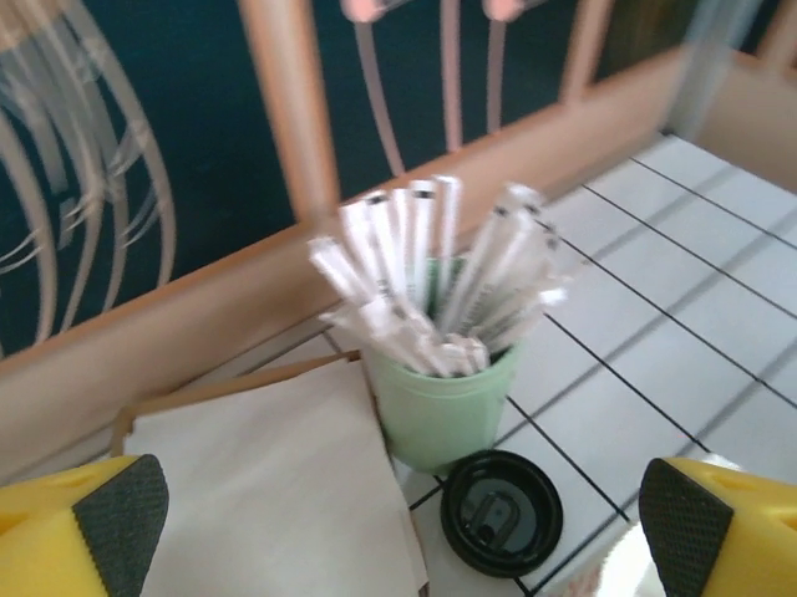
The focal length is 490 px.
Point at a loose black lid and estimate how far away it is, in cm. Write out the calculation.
Pixel: (502, 513)
Edges: (447, 540), (555, 486)
Span in pixels = sqrt((555 - 447)^2 + (540 - 486)^2) = 121 px
Actual span: about 9.2 cm
Distance from the camera = focal length * actual span / span in pixels = 490 * 9.2 / 121 = 37.3 cm
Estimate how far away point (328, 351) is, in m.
0.501
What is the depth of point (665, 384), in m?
0.459
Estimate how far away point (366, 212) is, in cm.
31.0
